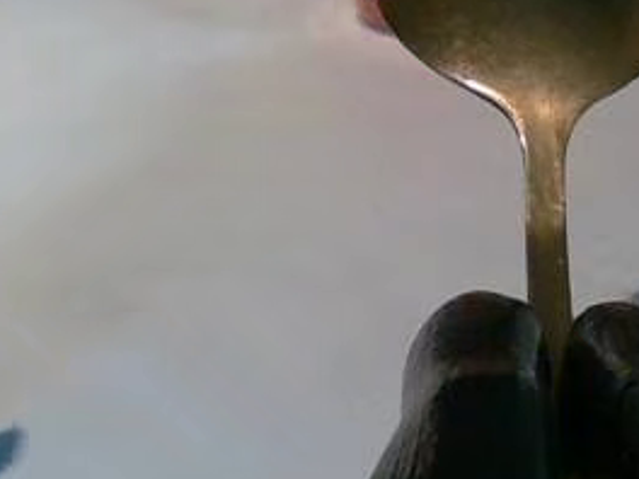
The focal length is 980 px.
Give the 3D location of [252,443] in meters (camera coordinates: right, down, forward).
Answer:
(-0.014, 0.046, 0.224)

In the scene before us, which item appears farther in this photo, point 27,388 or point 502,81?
point 27,388

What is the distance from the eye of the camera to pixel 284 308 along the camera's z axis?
27.1 cm

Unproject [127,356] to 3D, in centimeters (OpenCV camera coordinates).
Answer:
(-4.8, 3.0, 26.1)

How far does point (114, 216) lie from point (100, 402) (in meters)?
0.101

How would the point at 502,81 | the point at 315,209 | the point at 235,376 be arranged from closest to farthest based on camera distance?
the point at 502,81, the point at 235,376, the point at 315,209

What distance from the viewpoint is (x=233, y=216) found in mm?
323

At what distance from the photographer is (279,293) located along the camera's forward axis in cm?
27.8

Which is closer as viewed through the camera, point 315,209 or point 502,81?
point 502,81

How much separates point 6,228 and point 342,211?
0.108 m

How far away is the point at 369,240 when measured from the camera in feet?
0.977

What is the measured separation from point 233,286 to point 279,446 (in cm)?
7.2

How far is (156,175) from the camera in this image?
0.358m

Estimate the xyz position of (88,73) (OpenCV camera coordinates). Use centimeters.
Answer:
(-10.1, -7.4, 46.1)

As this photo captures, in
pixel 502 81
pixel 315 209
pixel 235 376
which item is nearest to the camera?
pixel 502 81

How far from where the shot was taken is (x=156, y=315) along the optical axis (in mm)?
276

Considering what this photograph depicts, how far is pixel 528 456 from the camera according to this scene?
68 mm

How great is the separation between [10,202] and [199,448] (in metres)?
0.159

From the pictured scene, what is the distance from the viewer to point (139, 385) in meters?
0.248

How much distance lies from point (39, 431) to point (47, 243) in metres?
0.096

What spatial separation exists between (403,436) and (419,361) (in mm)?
16

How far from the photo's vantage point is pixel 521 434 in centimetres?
7.1
